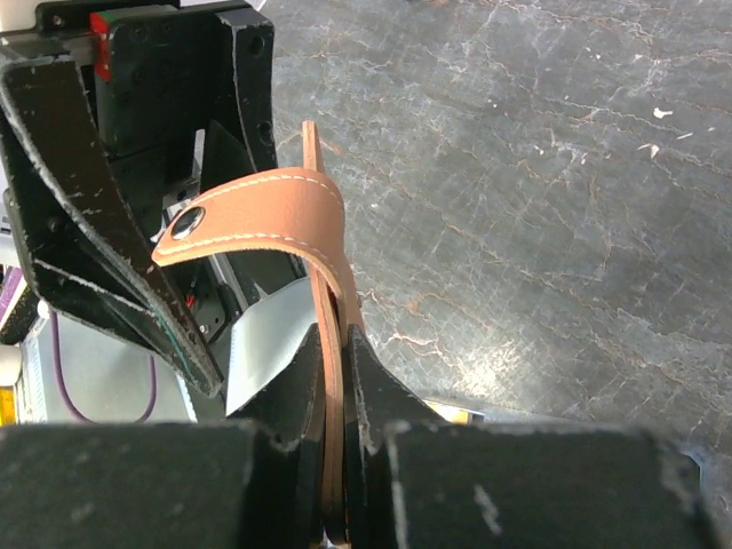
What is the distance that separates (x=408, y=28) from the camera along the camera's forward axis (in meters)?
0.473

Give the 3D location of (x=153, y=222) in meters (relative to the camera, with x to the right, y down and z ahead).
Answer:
(-0.094, -0.023, 0.213)

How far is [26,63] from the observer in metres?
0.121

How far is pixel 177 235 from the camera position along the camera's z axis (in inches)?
4.34

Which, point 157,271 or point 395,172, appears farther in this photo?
point 395,172

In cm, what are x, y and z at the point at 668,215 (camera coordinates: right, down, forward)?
(18.5, -3.6, 31.0)

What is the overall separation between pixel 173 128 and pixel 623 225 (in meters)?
0.277

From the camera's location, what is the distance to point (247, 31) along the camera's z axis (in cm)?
17.2

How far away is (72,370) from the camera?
30.13 inches

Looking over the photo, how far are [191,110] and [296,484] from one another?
0.175 metres

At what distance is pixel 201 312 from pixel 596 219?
423mm

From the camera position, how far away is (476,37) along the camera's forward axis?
16.67 inches

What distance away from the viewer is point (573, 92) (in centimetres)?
36.2

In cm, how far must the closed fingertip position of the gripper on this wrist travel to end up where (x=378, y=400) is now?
6.3

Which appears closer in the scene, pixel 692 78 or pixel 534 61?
pixel 692 78

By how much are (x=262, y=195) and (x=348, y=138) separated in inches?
15.66

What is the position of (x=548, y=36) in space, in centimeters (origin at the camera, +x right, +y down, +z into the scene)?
(13.9, -18.3, 38.4)

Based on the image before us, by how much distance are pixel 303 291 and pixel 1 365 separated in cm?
95.6

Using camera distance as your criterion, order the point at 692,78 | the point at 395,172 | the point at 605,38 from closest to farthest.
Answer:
the point at 692,78, the point at 605,38, the point at 395,172

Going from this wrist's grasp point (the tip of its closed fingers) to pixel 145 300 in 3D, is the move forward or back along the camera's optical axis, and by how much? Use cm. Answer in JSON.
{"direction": "forward", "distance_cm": 2.2}

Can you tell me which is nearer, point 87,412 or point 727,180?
point 727,180

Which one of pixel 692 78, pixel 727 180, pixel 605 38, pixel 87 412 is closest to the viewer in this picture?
pixel 727 180

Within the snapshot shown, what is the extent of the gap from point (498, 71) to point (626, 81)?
0.099m

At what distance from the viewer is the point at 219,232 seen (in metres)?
0.104

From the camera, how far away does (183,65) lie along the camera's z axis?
0.571 ft

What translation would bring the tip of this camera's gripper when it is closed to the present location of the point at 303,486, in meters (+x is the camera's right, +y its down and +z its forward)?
(0.002, 0.003, -0.101)

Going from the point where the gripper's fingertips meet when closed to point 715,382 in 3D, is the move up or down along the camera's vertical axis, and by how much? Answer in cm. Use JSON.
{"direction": "down", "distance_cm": 4.2}
